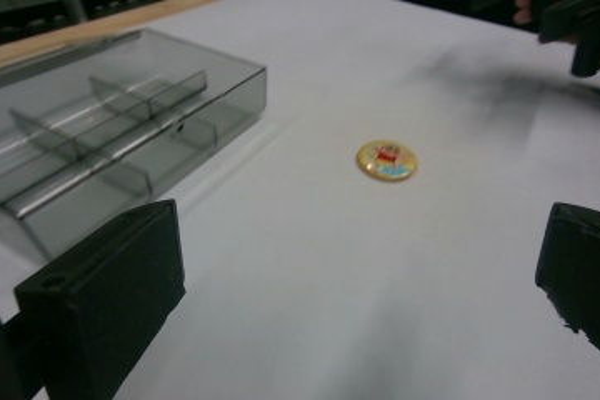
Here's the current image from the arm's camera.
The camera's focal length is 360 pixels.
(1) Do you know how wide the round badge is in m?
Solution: Roughly 0.042 m.
